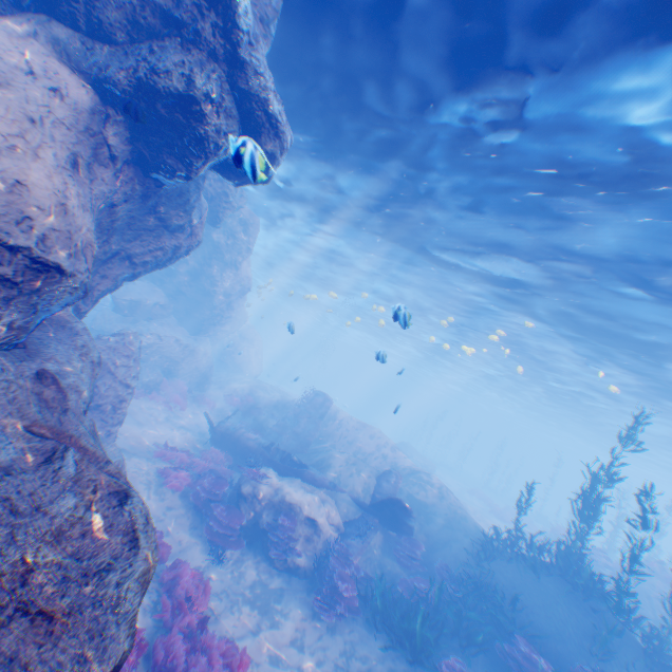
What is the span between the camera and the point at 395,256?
19007mm

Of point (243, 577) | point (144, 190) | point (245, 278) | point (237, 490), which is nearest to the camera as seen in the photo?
point (144, 190)

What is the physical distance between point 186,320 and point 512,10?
23709mm

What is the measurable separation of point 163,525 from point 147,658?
4914mm

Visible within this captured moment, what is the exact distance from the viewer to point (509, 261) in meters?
14.3

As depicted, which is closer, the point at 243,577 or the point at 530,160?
the point at 530,160

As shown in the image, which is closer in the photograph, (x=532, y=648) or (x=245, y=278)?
(x=532, y=648)

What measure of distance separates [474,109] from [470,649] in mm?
15110

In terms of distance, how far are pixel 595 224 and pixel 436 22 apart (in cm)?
732

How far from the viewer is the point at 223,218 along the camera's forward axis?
54.1 feet

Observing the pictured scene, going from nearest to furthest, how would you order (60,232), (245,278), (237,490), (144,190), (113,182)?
(60,232), (113,182), (144,190), (237,490), (245,278)

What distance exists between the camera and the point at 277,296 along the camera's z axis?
54121 mm

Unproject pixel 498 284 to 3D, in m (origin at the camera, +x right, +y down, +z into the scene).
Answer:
(8.04, -2.54, 16.74)

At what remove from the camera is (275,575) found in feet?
36.2

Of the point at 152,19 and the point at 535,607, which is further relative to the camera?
the point at 535,607

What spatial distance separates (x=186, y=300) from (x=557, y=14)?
75.0 ft

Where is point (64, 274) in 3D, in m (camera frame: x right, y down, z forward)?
(-4.33, -0.99, 5.41)

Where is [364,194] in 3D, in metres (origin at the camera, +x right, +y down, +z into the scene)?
(1.20, -6.05, 14.50)

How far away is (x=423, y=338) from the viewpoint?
35.7m

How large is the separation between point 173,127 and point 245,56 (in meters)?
1.99

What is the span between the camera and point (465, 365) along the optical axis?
38.9 m

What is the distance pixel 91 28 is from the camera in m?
6.08

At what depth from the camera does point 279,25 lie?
8724 mm
